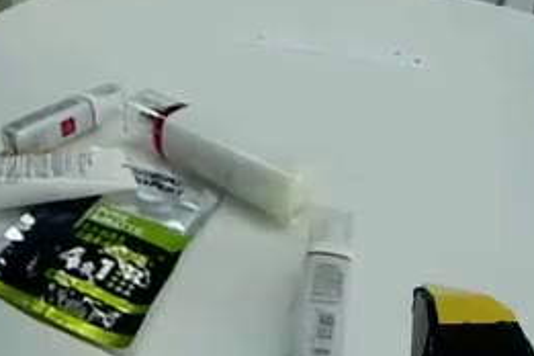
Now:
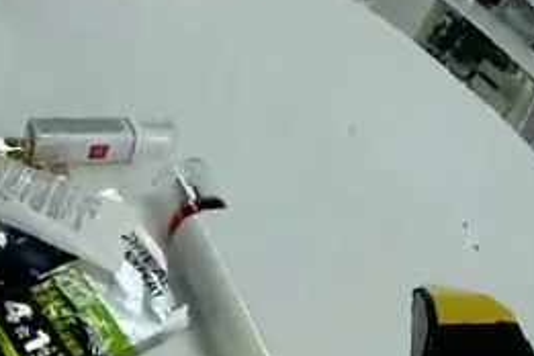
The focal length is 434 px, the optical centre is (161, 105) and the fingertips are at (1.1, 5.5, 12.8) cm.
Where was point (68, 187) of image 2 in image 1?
[60, 155]
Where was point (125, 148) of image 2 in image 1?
[88, 115]
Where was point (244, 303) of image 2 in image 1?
[248, 153]
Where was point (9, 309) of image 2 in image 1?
[66, 258]
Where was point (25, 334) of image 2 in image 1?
[91, 268]
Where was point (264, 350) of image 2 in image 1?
[287, 174]
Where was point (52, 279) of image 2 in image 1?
[87, 220]
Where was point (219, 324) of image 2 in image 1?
[240, 183]
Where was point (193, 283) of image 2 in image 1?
[200, 171]
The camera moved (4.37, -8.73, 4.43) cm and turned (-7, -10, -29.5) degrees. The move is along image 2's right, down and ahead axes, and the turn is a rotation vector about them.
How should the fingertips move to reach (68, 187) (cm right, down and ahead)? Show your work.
Match in image 1: (60, 155)
Lens distortion: small
Without the rotation = (60, 155) rotated by (7, 10, 29.5) degrees = (136, 67)
Shift in y = 67 − 187 = -120 px
Pixels from centre = 67 − 105 = -38 px
Depth = (focal length × move down − pixels from centre × move ahead) / shift = (434 × (-8.73) − (-38) × 4.43) / (-120) = (-3788.82 − (-168.34)) / (-120) = -3620.48 / (-120) = 30.2 cm
Right of the camera ≈ -6.7 cm
Down from the camera ≈ 5.9 cm
From the fingertips = (right, down, depth) − fingertips = (-6.7, 5.9, 30.2) − (1.1, 5.5, 12.8) = (-7.8, 0.4, 17.4) cm
Would the fingertips close on that exact spot? no
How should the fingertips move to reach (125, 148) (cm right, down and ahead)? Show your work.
Match in image 1: (88, 115)
Lens distortion: small
Without the rotation = (88, 115) rotated by (7, 10, 29.5) degrees = (179, 46)
Shift in y = 46 − 148 = -102 px
Pixels from centre = 46 − 105 = -59 px
Depth = (focal length × move down − pixels from centre × move ahead) / shift = (434 × (-8.73) − (-59) × 4.43) / (-102) = (-3788.82 − (-261.37)) / (-102) = -3527.45 / (-102) = 34.6 cm
Right of the camera = (x − centre x) × depth / focal length = (125 − 161) × 34.6 / 434 = -2.9 cm
Down from the camera = (y − centre y) × depth / focal length = (148 − 105) × 34.6 / 434 = 3.4 cm
From the fingertips = (right, down, depth) − fingertips = (-2.9, 3.4, 34.6) − (1.1, 5.5, 12.8) = (-4.0, -2.1, 21.8) cm
Would the fingertips close on that exact spot? no
